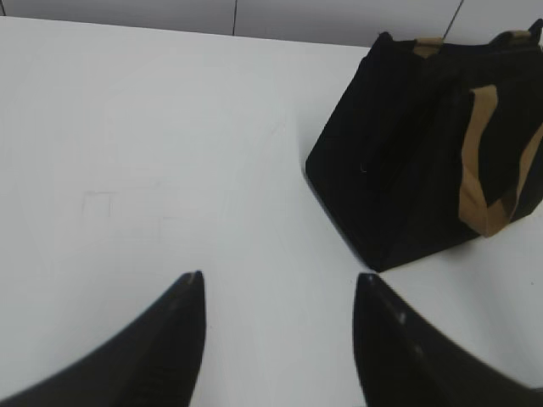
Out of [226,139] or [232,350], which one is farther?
[226,139]

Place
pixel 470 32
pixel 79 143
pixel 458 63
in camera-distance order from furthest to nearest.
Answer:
pixel 470 32
pixel 79 143
pixel 458 63

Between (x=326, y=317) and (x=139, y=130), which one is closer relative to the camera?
(x=326, y=317)

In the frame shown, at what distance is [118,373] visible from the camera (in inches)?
2.75

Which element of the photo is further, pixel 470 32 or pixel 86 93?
pixel 470 32

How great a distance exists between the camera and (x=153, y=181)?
1.535 ft

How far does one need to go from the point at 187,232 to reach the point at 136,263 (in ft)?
0.192

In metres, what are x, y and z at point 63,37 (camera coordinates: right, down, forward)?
(-0.323, -0.236, 0.644)

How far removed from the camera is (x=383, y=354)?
94 mm

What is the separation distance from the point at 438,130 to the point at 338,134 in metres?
0.120

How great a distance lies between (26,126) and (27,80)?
3.90 inches

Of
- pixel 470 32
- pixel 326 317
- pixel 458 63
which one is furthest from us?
pixel 470 32

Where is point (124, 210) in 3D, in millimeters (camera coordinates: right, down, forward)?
(-155, 20, 433)

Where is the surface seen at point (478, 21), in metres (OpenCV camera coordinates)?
(0.348, -0.289, 0.715)

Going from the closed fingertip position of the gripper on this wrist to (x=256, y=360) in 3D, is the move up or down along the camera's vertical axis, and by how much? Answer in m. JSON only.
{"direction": "down", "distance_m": 0.108}

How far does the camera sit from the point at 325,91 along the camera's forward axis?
637 millimetres

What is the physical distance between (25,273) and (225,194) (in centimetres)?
20.4

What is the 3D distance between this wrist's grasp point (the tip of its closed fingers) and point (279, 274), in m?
0.291

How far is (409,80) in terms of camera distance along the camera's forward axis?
0.318m

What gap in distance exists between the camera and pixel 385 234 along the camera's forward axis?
38.7 cm

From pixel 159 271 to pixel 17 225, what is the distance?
14.4 cm

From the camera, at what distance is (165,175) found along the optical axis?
0.475 metres

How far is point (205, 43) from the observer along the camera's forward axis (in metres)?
0.692

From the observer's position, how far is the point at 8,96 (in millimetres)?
529

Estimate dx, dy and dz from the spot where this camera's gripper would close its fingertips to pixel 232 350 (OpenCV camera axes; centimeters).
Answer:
(-3.7, 10.1, 23.0)

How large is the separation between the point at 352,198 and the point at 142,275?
0.705 feet

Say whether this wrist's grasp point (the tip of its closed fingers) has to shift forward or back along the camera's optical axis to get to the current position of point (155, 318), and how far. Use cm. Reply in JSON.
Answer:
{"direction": "back", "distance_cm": 3.1}
